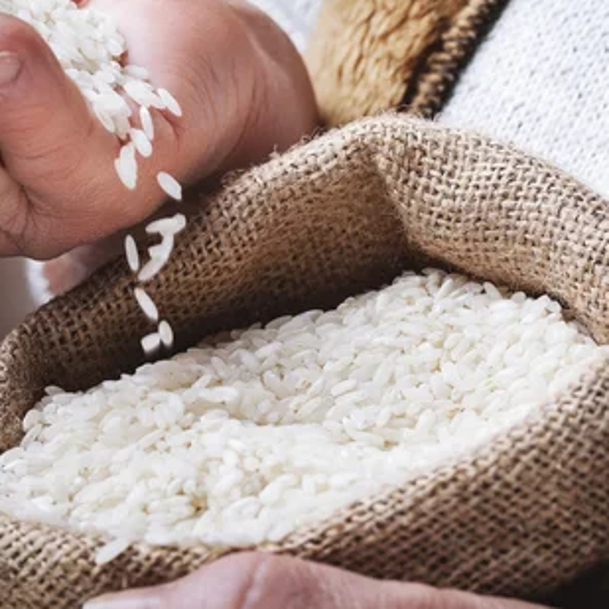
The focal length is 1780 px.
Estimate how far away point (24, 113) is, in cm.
35.8
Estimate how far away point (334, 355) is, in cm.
38.4
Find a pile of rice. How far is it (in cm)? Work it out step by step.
Location: (290, 418)
Edges: (0, 501), (580, 330)
Size in pixels = √((580 − 0)² + (501 − 330)²) = 605 px
Real size ≈ 12.5 cm
Depth = focal length × real size ÷ size in pixels = 1780 × 12.5 ÷ 605 = 36.8 cm
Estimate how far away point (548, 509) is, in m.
0.342
